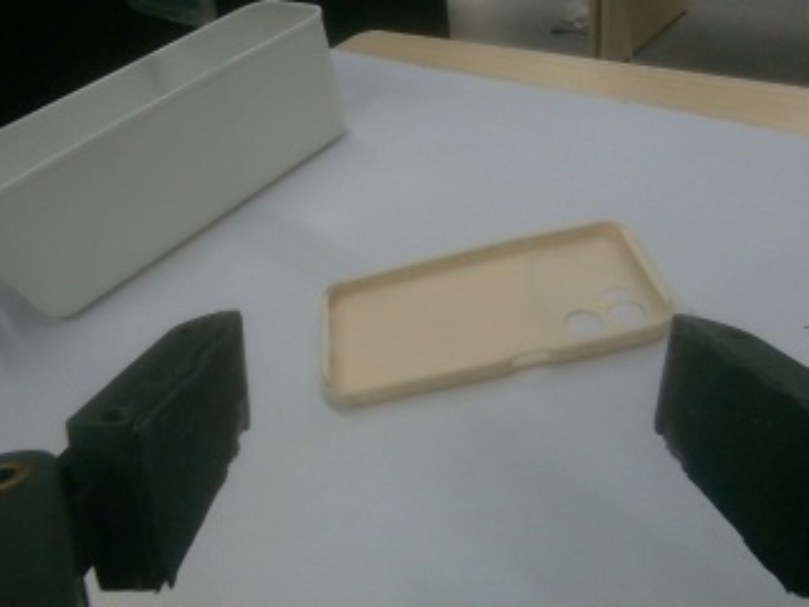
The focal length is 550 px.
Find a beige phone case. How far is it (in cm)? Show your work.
Location: (549, 297)
Edge pixels: (325, 347), (653, 275)
Size in pixels = √((653 - 325)² + (347 - 275)²) = 336 px
Physical size ≈ 17.0 cm
Distance from the camera = focal length × physical size / size in pixels = 550 × 17.0 / 336 = 27.8 cm
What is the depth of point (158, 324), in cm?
33.3
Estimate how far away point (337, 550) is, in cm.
21.6
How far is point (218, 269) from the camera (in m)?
0.358
